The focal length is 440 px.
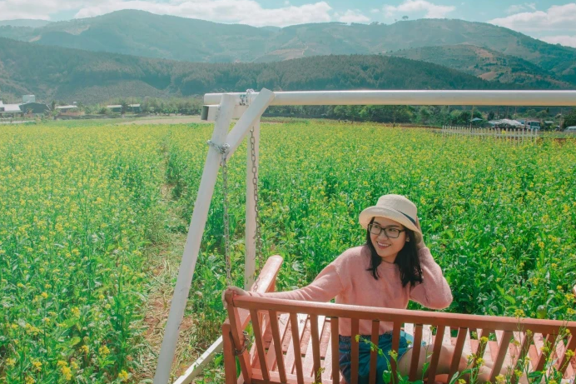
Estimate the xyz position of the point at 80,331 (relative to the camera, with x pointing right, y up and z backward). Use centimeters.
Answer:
(-164, -110, -346)

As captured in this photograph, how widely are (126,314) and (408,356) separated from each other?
2.28 meters

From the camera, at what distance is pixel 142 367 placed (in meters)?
3.53

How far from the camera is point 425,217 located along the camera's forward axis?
6.22m

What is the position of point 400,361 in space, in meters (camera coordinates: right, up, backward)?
(0.63, -0.94, -2.47)

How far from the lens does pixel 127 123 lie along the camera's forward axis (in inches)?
1610

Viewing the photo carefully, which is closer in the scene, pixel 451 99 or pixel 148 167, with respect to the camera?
pixel 451 99

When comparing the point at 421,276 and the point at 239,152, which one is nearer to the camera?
the point at 421,276

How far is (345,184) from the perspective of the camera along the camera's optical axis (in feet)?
25.5

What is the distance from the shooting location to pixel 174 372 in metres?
3.50

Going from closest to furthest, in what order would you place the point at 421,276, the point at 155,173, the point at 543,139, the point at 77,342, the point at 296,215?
the point at 421,276 < the point at 77,342 < the point at 296,215 < the point at 155,173 < the point at 543,139

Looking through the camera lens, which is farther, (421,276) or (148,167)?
(148,167)

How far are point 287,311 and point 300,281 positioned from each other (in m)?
2.65

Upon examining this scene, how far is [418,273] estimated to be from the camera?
267 cm

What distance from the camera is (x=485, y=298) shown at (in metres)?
3.99

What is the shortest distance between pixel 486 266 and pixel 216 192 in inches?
174

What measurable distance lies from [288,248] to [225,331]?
127 inches

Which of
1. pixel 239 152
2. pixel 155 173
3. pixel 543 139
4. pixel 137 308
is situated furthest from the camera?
pixel 543 139

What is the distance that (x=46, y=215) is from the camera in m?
5.69

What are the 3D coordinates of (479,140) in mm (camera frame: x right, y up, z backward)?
(9090, 2455, -21330)

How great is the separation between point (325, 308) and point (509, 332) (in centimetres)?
81

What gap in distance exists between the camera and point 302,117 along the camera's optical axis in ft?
175

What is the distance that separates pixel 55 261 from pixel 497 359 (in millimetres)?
3793
